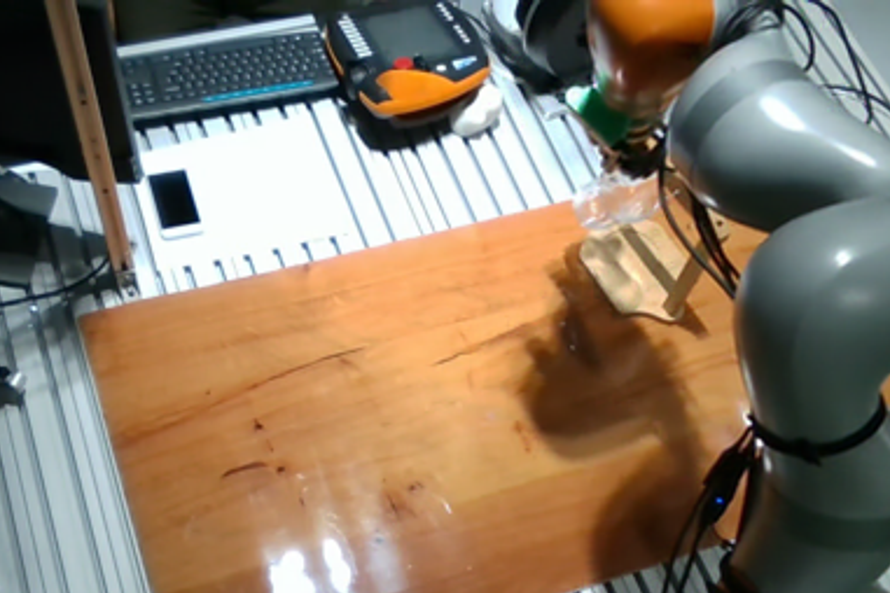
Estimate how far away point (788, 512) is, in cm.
90.5
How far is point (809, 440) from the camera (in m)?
0.842
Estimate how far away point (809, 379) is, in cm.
79.9
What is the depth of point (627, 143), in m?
1.278
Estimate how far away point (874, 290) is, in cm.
76.4
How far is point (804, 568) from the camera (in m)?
0.908
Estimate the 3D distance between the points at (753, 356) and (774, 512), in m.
0.168
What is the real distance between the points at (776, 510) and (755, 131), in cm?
32.1
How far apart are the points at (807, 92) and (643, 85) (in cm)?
21.8
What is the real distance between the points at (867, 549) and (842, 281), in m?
0.252
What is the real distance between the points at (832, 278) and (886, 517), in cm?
22.7
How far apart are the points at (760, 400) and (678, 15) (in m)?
0.390
